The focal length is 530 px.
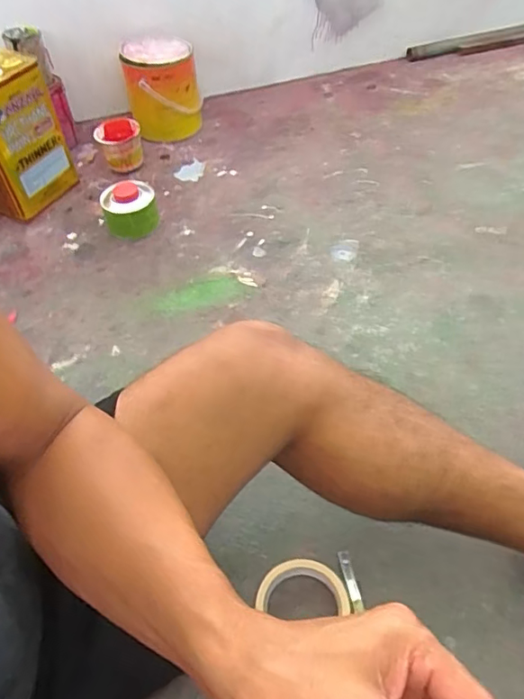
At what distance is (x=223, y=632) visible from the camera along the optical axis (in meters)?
0.26

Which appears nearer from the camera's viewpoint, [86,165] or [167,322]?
[167,322]

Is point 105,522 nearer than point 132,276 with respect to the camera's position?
Yes

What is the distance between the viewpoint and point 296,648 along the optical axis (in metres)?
0.24

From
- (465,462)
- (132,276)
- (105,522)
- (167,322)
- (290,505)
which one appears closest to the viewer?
(105,522)

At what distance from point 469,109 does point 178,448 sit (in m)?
1.14

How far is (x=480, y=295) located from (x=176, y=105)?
0.74 meters

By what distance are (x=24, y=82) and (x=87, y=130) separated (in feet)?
1.18

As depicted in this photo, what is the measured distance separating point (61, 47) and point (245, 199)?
0.66 metres

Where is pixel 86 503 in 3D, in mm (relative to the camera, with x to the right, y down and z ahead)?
(-107, 93, 324)

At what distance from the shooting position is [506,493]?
513mm

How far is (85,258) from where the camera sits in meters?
0.97

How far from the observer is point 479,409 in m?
0.72

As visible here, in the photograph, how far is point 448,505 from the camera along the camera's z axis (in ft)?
1.66

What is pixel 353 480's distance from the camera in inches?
19.41

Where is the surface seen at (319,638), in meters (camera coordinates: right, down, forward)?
(0.026, 0.131, 0.242)

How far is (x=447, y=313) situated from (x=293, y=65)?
88.1 centimetres

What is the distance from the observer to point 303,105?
4.262 feet

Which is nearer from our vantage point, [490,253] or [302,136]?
[490,253]

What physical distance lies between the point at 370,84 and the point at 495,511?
3.734 feet

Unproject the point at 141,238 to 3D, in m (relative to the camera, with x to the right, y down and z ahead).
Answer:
(-0.221, -0.205, 0.979)

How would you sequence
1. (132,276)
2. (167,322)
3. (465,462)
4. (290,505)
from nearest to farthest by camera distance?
(465,462) → (290,505) → (167,322) → (132,276)

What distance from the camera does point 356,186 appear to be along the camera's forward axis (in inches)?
41.19
